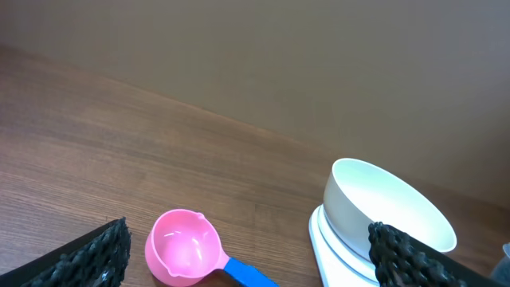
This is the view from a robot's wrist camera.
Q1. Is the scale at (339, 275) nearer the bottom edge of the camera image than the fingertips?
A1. Yes.

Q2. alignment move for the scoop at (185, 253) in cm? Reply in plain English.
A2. Translate 7.4 centimeters left and 15.1 centimeters down.

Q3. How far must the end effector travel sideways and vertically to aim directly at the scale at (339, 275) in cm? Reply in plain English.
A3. Translate 9.9 centimeters right and 20.0 centimeters down.

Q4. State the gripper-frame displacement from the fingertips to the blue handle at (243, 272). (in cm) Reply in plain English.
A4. Head 1.2 centimeters left, 15.9 centimeters down and 10.7 centimeters forward.

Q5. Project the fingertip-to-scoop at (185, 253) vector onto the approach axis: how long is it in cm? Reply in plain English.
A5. Roughly 12.2 centimeters.

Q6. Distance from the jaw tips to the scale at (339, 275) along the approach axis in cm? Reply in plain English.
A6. Around 13.3 centimeters forward.

